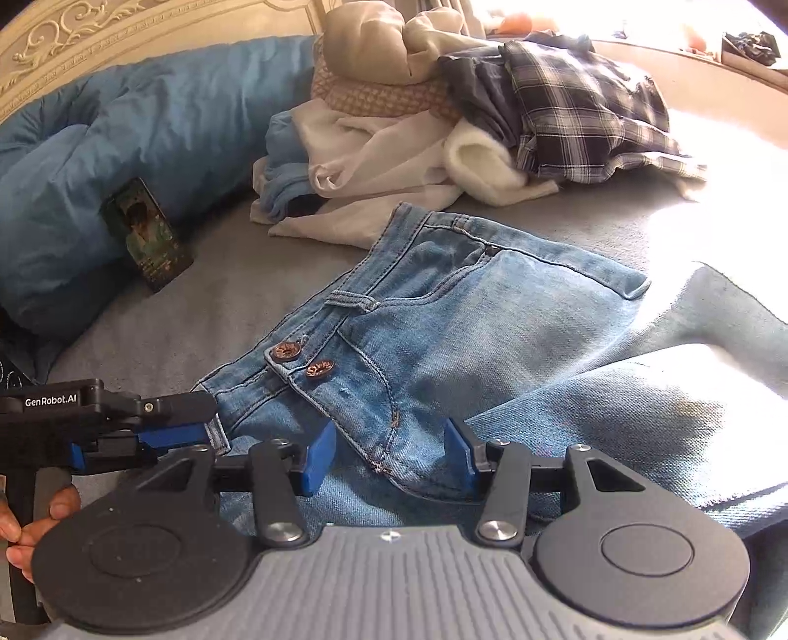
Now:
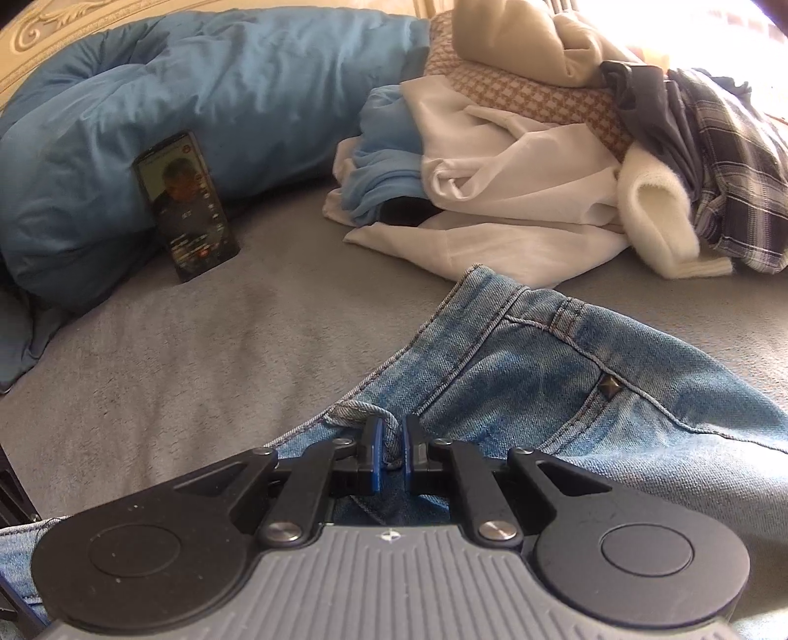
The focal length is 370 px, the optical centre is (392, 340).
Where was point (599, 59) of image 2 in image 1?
[436, 56]
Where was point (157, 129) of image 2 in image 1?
[113, 179]
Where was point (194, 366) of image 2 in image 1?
[179, 337]
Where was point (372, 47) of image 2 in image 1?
[268, 77]
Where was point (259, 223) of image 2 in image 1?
[204, 237]
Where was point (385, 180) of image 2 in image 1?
[287, 186]
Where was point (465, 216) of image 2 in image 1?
[344, 199]
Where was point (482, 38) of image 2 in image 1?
[346, 60]
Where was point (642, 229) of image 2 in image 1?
[464, 178]
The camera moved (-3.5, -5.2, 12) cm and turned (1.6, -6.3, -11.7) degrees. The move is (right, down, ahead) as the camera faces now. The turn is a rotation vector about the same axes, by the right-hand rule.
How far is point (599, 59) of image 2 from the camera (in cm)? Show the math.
Match in image 1: (436, 56)
Lens distortion: too large to triangulate
Depth ≈ 23.3 cm
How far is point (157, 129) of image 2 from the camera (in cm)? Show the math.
Match in image 1: (113, 179)
Lens distortion: too large to triangulate
Depth ≈ 29.9 cm
